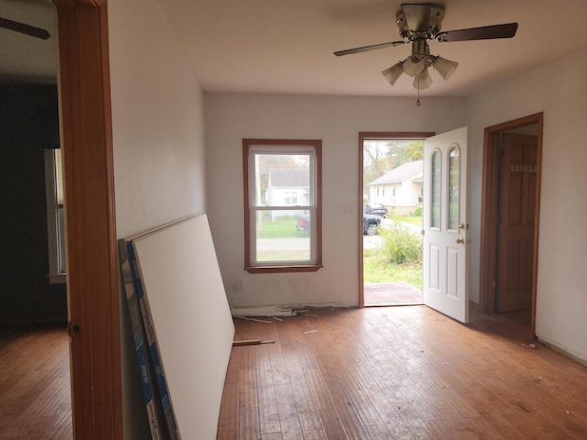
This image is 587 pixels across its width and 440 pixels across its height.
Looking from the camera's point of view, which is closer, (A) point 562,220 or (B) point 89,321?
(B) point 89,321

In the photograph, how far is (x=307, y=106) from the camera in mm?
4488

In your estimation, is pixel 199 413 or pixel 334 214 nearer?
pixel 199 413

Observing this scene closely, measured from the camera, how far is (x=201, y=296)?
8.70 ft

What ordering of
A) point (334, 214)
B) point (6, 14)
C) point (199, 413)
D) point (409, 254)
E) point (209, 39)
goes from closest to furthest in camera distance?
point (199, 413)
point (6, 14)
point (209, 39)
point (334, 214)
point (409, 254)

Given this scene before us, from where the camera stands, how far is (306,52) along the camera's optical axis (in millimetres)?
3108

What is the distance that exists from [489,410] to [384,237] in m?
6.02

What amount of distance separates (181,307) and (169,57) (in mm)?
1652

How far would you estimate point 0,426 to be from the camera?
90.6 inches

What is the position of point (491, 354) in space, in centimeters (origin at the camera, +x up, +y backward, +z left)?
(-118, -331, -173)

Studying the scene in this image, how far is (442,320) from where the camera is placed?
4.19 metres

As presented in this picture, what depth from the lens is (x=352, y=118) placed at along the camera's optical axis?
4.56m

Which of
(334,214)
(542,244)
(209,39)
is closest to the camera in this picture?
(209,39)

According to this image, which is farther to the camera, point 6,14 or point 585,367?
point 585,367

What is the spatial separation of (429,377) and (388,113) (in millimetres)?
3030

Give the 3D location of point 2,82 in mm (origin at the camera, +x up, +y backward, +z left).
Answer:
(1372, -3805, 2903)

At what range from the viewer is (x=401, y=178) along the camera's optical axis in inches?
373

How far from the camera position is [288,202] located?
4.60 metres

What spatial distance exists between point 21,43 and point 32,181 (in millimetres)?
1616

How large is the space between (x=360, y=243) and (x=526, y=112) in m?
2.17

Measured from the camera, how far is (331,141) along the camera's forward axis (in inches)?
179

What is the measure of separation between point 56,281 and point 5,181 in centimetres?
115

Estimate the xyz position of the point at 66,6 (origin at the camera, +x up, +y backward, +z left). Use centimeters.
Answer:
(74, -133, 79)
